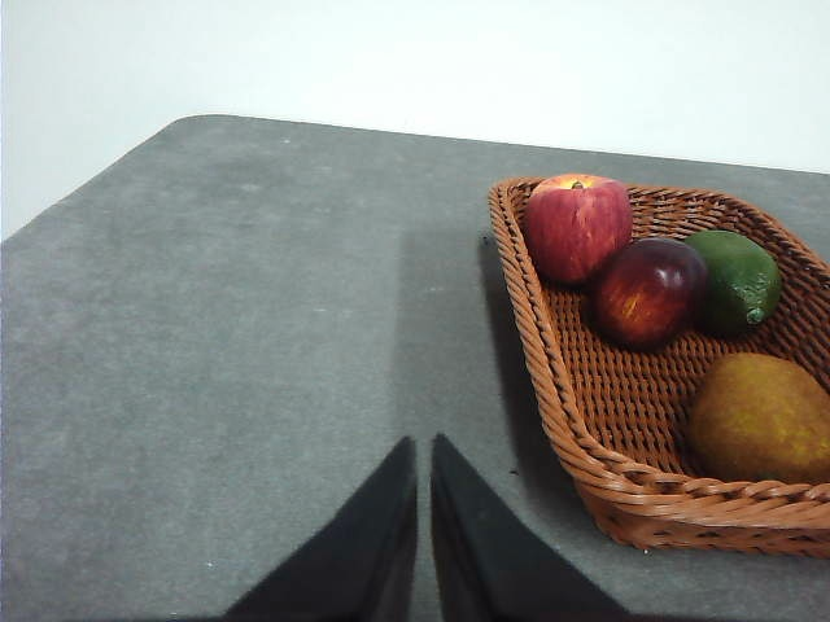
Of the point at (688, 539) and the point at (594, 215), the point at (594, 215) is higher.
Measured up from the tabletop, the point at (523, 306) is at 6 centimeters.
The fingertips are 11 centimeters off the tabletop.
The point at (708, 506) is 6 centimeters above the tabletop.
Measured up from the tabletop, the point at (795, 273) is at 5 centimeters.
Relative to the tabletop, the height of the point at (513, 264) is 6 centimeters.
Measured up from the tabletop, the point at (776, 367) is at 6 centimeters.
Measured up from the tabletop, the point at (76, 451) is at 0 centimeters.
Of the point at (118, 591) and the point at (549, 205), the point at (118, 591) is lower.
